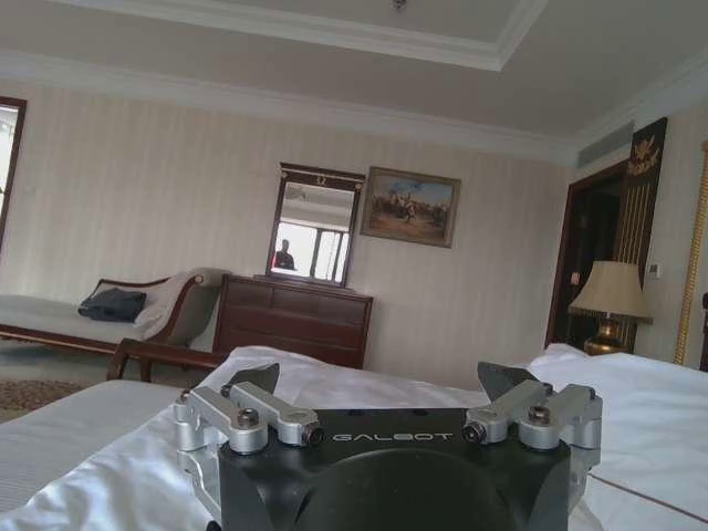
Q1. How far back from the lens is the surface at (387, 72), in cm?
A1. It's 312.9 centimetres away.

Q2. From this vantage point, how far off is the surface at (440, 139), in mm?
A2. 3833 millimetres, roughly.

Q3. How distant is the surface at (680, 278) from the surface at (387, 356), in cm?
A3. Around 219.6 centimetres.

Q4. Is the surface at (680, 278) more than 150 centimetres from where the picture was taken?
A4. yep

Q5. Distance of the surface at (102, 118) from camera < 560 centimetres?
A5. yep

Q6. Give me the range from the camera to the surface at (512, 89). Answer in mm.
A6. Approximately 3076 millimetres.

